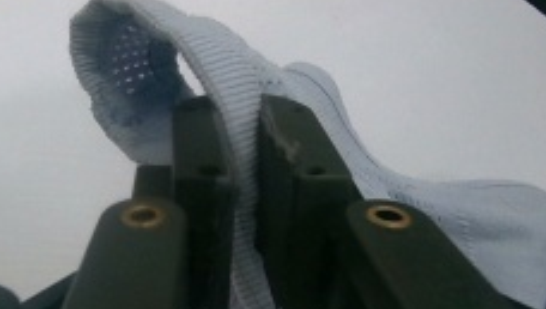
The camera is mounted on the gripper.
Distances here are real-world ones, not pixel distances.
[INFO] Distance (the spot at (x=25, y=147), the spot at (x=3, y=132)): 1.1 centimetres.
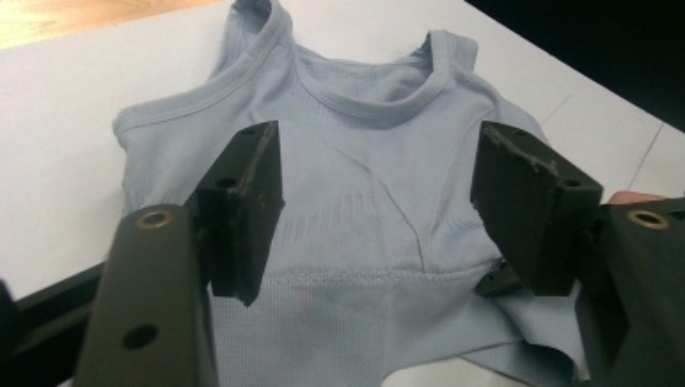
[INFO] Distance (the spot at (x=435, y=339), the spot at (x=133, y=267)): 18.4 centimetres.
